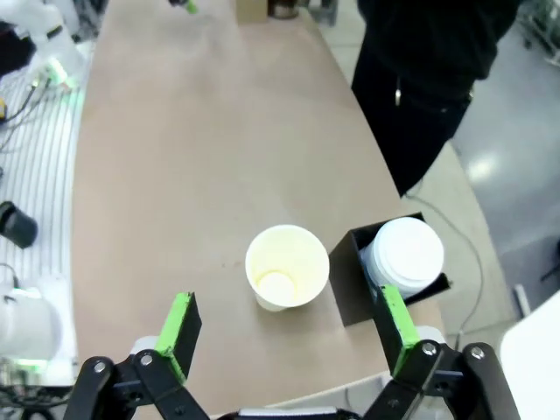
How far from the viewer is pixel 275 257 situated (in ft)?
1.339

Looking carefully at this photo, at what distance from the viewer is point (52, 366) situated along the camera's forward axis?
449mm

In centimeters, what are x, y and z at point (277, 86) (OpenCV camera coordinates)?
(-0.5, -27.8, 64.1)

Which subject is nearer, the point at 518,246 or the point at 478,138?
the point at 518,246

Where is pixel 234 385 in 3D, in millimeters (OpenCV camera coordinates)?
(-67, 243, 414)

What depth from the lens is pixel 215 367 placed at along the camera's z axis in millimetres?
422

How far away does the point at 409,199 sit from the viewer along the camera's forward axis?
5.277ft

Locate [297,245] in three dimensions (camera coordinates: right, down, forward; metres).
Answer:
(0.021, 0.033, 0.371)

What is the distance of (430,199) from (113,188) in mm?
1582

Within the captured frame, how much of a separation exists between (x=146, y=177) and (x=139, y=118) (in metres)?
0.144

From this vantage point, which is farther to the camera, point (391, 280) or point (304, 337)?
point (304, 337)

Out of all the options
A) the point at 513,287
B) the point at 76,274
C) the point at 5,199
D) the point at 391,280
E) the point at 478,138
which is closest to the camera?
the point at 391,280

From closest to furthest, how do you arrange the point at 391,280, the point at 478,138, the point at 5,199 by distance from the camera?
the point at 391,280 < the point at 5,199 < the point at 478,138

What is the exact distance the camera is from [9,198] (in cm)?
61.9

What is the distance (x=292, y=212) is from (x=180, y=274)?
0.680 ft

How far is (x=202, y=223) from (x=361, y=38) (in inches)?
93.29

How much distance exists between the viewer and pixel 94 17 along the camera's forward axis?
6.096ft

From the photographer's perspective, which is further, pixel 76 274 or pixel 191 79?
pixel 191 79

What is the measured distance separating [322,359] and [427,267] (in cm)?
21.3

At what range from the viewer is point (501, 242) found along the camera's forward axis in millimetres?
1572

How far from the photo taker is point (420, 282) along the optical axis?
339mm

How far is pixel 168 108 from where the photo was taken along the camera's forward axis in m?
0.593

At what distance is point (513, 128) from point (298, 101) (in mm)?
2355
